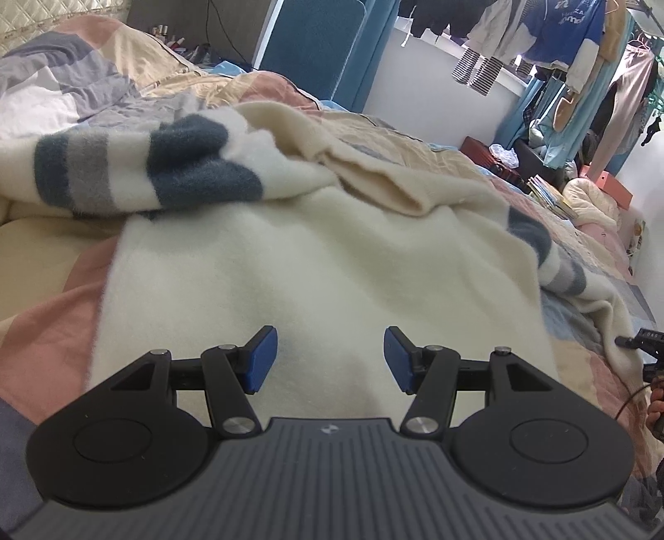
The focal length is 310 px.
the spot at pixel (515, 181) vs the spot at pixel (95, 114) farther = the spot at pixel (515, 181)
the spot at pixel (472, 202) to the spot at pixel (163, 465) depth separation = 41.5 centimetres
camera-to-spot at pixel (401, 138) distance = 65.2 centimetres
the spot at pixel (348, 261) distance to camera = 29.3 centimetres
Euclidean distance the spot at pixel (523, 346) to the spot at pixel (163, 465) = 32.5 centimetres
